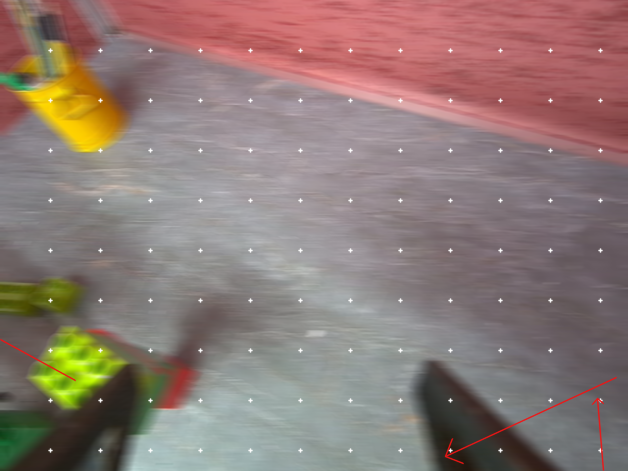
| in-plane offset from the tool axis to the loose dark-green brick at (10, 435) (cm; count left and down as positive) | 22.7, 19.5 |
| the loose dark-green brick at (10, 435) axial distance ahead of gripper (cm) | 9.3 |
